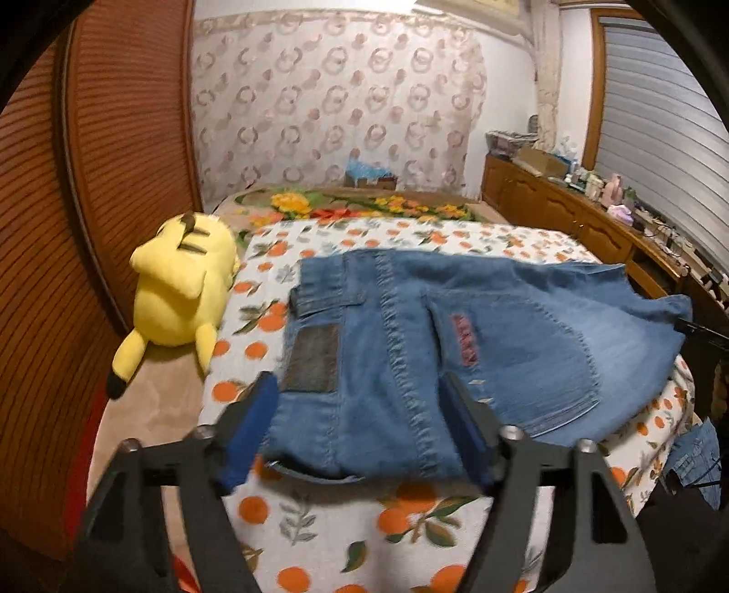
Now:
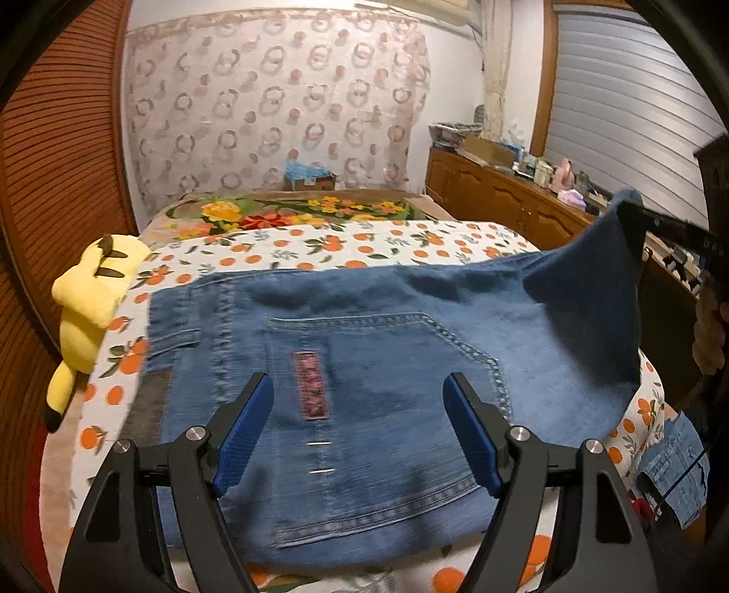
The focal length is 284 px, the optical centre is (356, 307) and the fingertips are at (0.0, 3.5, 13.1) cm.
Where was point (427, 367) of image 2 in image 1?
[538, 333]
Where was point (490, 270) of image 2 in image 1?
[569, 270]
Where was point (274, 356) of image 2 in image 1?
[439, 316]
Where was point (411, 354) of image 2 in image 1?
[527, 323]
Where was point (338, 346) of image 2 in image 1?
[480, 313]
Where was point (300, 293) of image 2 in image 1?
[446, 270]
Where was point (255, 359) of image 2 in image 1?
[421, 317]
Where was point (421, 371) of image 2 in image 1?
[536, 335]
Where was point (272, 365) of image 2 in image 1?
[438, 322]
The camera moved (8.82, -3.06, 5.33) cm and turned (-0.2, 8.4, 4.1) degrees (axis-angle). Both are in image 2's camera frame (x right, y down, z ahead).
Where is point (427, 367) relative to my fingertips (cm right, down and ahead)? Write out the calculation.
Match in image 1: (538, 333)
Lens distortion: too large to triangulate
Depth ≈ 19.8 cm
Right of the camera ≈ 5.1 cm
Down from the camera ≈ 4.4 cm
From the fingertips = (right, down, depth) − fingertips = (5.1, 4.4, 19.8) − (0.0, 3.5, 13.1) = (5.1, 0.9, 6.7) cm
Is that point where the fingertips would close? no
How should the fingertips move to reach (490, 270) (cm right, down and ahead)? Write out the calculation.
Match in image 1: (569, 270)
Lens distortion: too large to triangulate
Depth ≈ 31.0 cm
Right of the camera ≈ 16.0 cm
Down from the camera ≈ -4.4 cm
From the fingertips = (right, down, depth) − fingertips = (16.0, -4.4, 31.0) − (0.0, 3.5, 13.1) = (16.0, -7.9, 17.9) cm
Is that point where the fingertips would close? no
